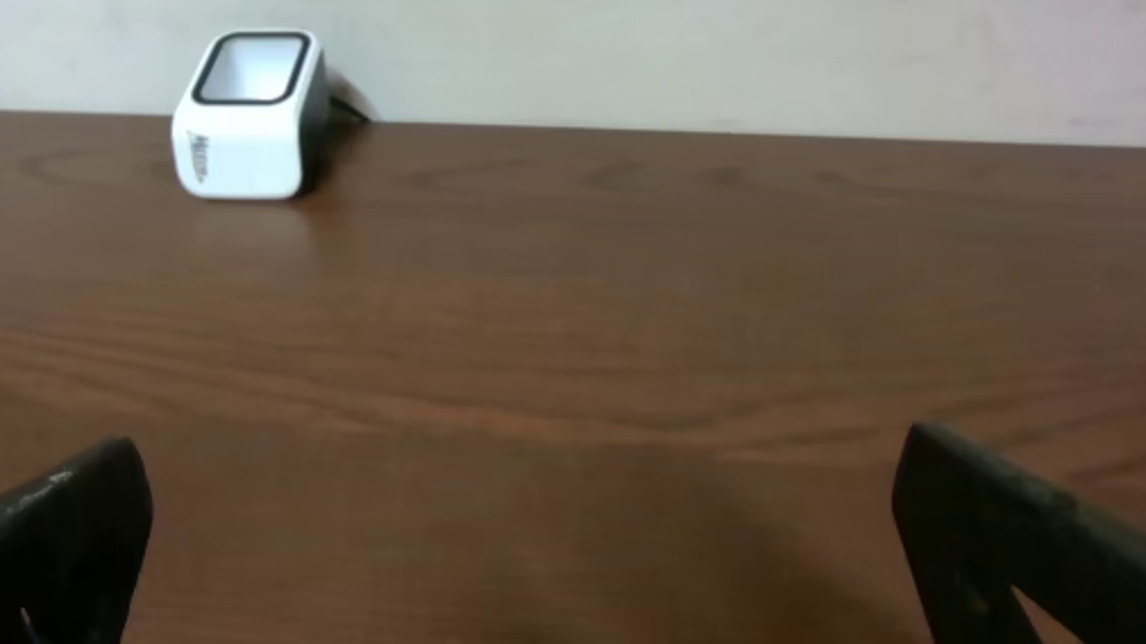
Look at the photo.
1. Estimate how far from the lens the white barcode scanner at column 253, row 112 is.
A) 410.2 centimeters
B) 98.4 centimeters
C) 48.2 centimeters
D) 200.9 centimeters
C)
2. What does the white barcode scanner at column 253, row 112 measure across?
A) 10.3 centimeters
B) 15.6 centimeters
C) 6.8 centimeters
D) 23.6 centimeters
A)
